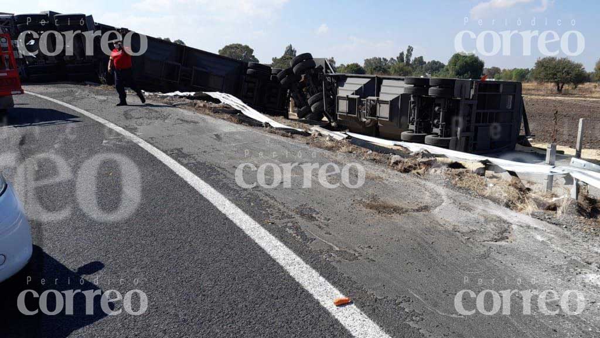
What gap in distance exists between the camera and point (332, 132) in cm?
961

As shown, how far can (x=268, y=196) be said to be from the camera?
5.61 m

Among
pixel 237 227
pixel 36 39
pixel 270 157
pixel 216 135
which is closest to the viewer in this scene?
pixel 237 227

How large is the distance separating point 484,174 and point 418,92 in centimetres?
384

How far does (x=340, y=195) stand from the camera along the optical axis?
5.77 metres

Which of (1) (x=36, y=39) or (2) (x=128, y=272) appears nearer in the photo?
(2) (x=128, y=272)

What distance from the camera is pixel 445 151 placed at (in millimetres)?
8312

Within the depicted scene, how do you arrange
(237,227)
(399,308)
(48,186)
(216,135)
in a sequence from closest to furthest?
1. (399,308)
2. (237,227)
3. (48,186)
4. (216,135)

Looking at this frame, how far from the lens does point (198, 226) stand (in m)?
4.65

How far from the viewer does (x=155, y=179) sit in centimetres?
613

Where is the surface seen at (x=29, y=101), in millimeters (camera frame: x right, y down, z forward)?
(-7676, -1904, 12875)

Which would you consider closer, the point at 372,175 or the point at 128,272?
the point at 128,272

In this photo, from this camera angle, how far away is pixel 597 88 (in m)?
59.0

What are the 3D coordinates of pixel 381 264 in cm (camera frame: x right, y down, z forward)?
(72, 84, 400)

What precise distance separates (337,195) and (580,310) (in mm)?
2993

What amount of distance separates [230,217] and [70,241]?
1548 millimetres

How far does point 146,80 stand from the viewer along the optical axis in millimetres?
16297

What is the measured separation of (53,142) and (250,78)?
9500 millimetres

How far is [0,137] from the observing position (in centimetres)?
871

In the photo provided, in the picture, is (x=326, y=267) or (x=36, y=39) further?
(x=36, y=39)

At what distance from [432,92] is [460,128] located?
1091mm

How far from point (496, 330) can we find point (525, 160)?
8.81m

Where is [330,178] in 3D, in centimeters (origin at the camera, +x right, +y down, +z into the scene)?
(43, 14, 643)
